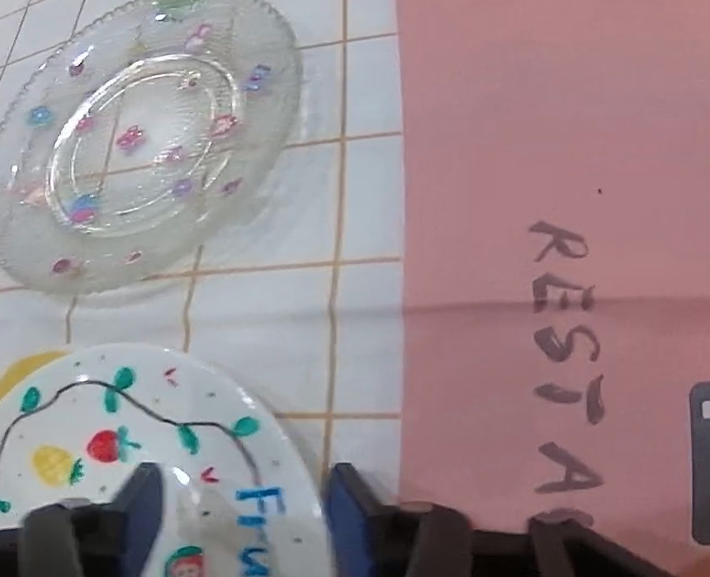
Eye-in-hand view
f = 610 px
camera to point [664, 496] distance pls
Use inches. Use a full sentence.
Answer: The camera is separated from point [664, 496] by 5.6 inches.
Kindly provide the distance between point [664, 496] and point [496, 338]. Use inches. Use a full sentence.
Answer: The straight-line distance between point [664, 496] and point [496, 338] is 2.5 inches.
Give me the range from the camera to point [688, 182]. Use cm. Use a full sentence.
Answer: Measured from the camera, point [688, 182] is 17.1 centimetres away.
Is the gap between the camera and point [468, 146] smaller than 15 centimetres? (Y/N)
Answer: N
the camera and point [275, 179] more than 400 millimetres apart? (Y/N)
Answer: N
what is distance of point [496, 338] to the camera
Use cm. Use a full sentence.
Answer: From the viewpoint of this photo, point [496, 338] is 16.8 centimetres away.
